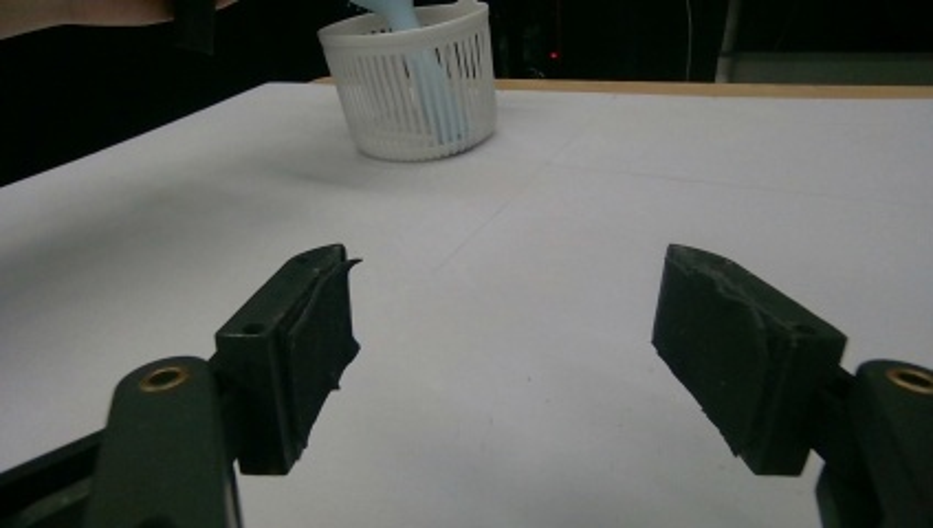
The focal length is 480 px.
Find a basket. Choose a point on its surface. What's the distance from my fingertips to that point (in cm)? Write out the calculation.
Where the fingertips would meet: pixel (503, 291), depth: about 11.2 cm
Basket: pixel (412, 75), depth: about 32.0 cm
Ahead = object depth - fingertip depth = 32.0 - 11.2 = 20.8 cm
Right of the fingertips: about -4.4 cm
Down from the fingertips: about -13.2 cm
Total distance = sqrt(ahead^2 + right^2 + down^2) = sqrt(20.8^2 + (-4.4)^2 + (-13.2)^2) = 25.0 cm
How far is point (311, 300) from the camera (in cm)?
8.1
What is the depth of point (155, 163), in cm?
46.2
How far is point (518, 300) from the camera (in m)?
0.220
